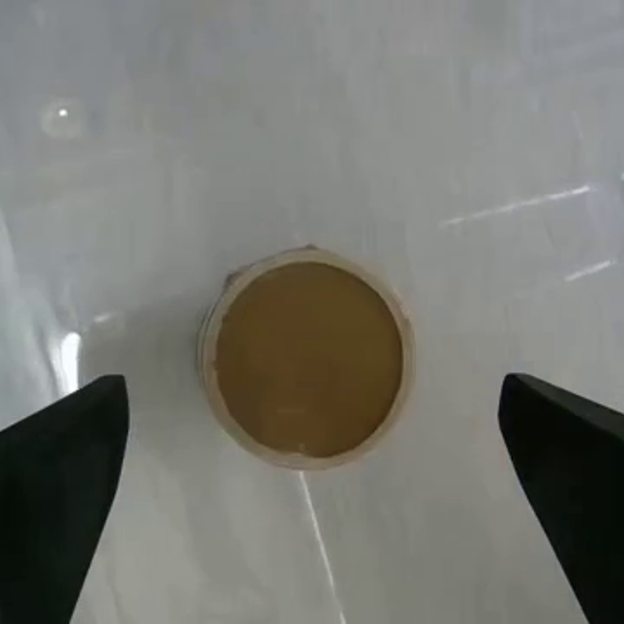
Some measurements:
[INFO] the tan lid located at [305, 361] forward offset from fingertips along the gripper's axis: 0.039 m
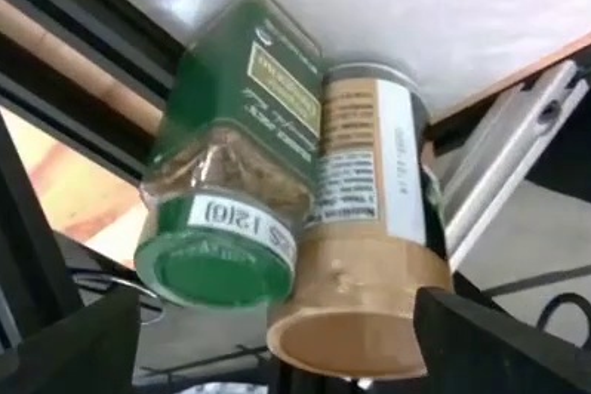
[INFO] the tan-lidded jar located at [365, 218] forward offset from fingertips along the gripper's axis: 0.040 m
